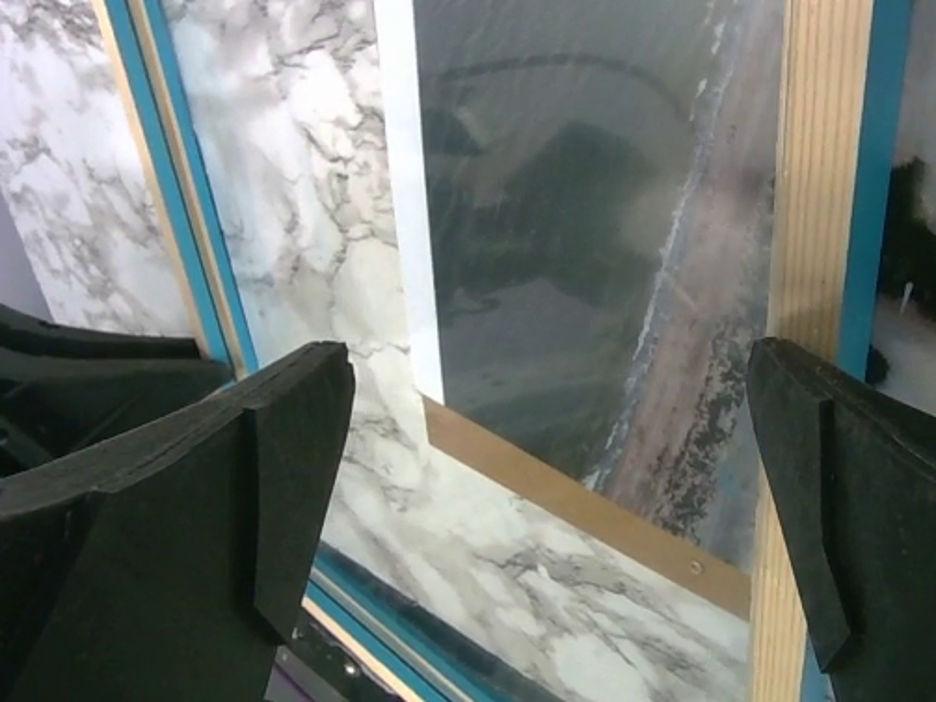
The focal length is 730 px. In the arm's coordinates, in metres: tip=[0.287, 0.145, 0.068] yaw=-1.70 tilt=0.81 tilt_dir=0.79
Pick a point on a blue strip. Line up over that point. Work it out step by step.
Blue strip: pixel (886, 12)
Going straight down, the gripper lands at: (682, 275)
Offset right in the picture ≈ 0.044 m
Offset up in the picture ≈ 0.066 m
Picture right, in the arm's axes = (cos(yaw), sin(yaw)) = (cos(-1.70), sin(-1.70)) = (-0.129, -0.992)
Picture up, in the arm's axes = (-sin(yaw), cos(yaw)) = (0.992, -0.129)
Move = offset right × picture right + offset up × picture up = 0.044 × (-0.129, -0.992) + 0.066 × (0.992, -0.129) = (0.060, -0.052) m
New position = tip + move = (0.287, 0.145) + (0.060, -0.052) = (0.347, 0.093) m
Length of the move = √(0.060² + (-0.052)²) = 0.079 m
Lined up before the move (within 0.02 m)? 0.079 ≥ 0.02, so no
